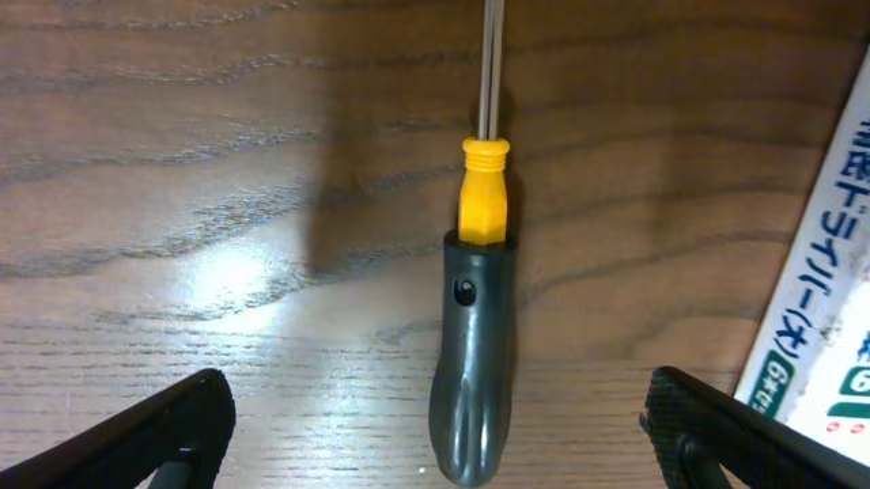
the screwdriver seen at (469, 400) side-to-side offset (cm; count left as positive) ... -1.0
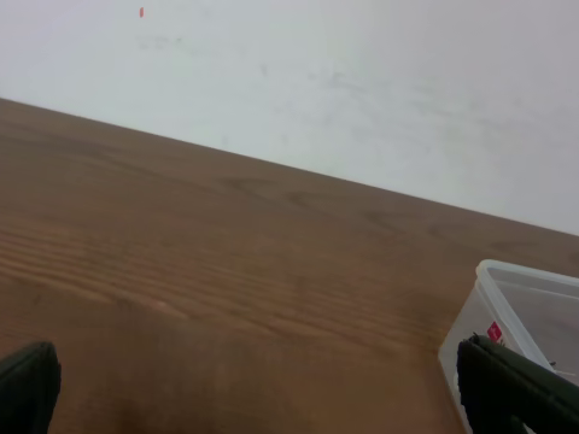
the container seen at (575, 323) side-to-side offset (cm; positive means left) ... -26.8
